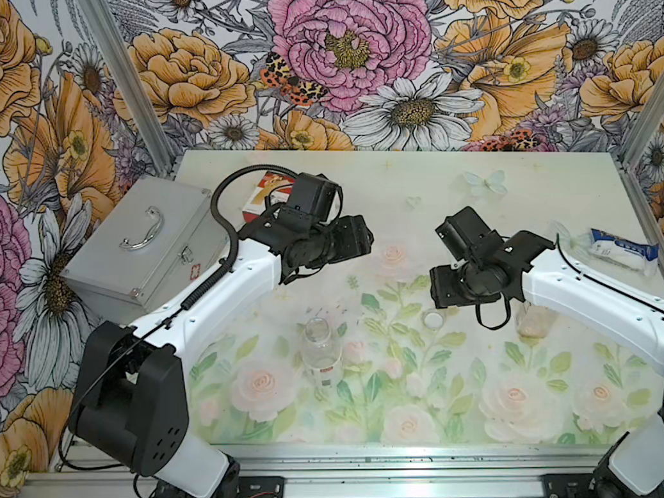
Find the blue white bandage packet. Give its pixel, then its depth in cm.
(601, 242), 104.1 cm
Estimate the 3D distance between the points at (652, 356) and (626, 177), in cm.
87.9
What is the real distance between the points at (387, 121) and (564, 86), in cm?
41.8
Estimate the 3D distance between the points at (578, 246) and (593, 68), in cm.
39.8
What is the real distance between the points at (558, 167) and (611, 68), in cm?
27.2
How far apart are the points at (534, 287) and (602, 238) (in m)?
0.560
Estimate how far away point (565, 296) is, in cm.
55.6
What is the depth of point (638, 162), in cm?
125.5
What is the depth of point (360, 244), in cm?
78.2
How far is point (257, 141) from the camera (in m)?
1.248
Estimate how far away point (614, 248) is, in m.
1.024
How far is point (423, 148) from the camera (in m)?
1.272
